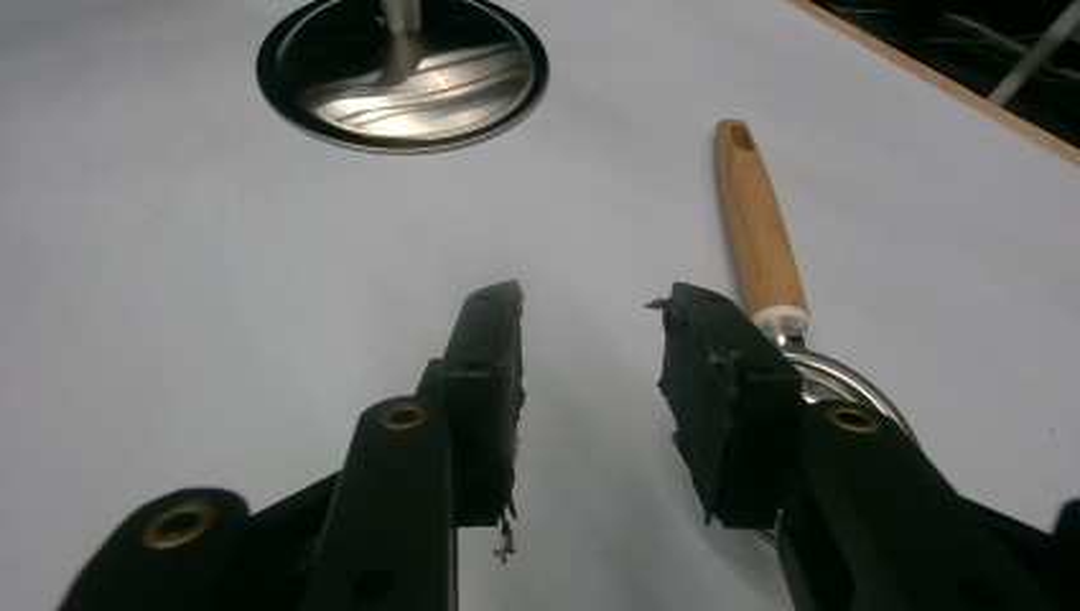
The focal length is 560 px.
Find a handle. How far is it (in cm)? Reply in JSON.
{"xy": [775, 296], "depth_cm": 19.9}
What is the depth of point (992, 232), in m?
0.257
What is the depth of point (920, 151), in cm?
28.6
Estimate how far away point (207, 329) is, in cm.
19.2
